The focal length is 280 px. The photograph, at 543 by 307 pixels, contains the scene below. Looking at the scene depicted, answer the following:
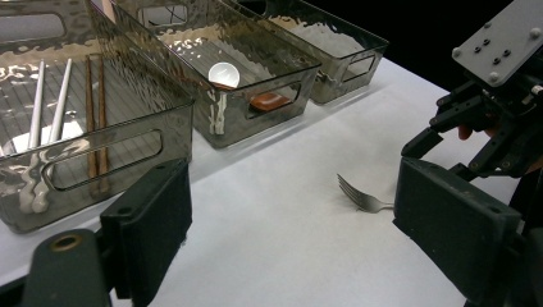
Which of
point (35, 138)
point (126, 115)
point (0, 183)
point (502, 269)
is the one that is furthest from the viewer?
point (126, 115)

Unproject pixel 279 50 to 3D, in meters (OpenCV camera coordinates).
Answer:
(0.012, -0.144, 0.387)

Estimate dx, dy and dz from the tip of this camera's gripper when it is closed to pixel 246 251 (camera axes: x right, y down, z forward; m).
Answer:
(-0.030, 0.074, 0.119)

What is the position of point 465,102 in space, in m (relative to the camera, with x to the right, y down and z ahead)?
(0.187, -0.049, 0.265)

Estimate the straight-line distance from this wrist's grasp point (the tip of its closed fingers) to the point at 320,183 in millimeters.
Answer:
197

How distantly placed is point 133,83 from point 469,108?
0.36 m

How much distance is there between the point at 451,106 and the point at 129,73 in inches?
14.27

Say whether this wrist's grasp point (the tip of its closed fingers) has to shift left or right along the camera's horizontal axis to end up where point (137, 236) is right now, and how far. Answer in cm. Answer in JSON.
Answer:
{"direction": "left", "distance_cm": 4.1}

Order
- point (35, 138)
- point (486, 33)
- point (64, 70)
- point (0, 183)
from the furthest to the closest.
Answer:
point (64, 70) → point (35, 138) → point (486, 33) → point (0, 183)

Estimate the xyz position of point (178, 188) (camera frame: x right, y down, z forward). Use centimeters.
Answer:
(-2.9, 1.1, 8.8)

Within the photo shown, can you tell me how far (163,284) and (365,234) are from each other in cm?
18.3

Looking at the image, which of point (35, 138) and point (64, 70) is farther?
point (64, 70)

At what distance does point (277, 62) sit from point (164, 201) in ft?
1.16

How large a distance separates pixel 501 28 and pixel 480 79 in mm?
38

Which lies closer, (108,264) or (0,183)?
(108,264)

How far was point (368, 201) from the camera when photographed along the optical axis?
0.968 ft

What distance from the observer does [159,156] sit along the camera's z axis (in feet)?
0.82

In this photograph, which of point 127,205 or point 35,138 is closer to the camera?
point 127,205

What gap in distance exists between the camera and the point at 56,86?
0.33 m

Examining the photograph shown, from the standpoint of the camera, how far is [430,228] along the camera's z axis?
8.1cm

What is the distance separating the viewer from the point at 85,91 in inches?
13.14

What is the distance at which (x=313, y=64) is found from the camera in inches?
13.79

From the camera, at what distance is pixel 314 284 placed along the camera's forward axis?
22.4cm

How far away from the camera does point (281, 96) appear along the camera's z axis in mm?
360

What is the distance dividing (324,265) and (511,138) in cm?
18.9

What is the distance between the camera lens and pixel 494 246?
6.2 centimetres

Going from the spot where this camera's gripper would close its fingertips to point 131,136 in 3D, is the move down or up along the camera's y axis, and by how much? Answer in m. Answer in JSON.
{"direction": "up", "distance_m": 0.021}
